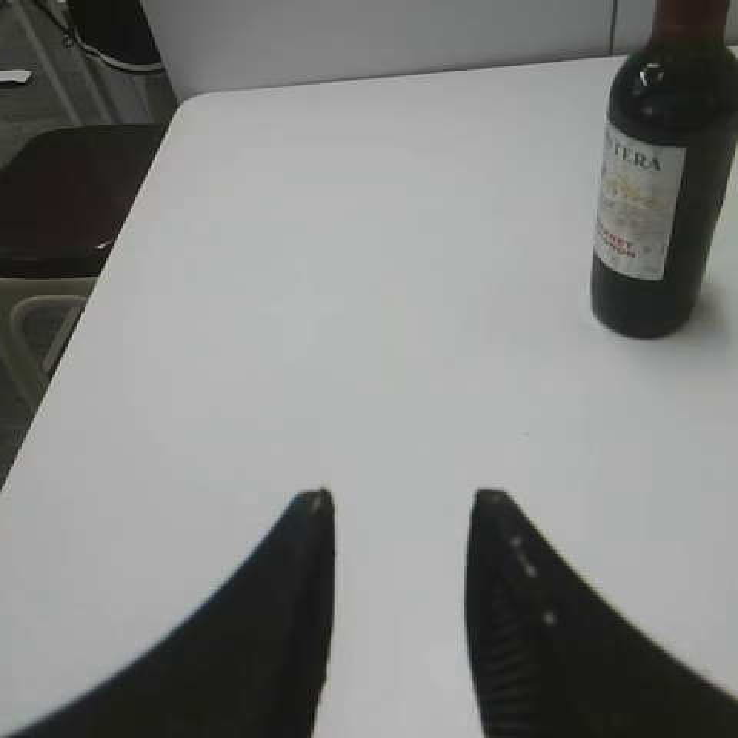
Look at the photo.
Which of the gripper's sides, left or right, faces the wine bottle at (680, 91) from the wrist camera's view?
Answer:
right
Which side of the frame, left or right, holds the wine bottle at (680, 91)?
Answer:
right
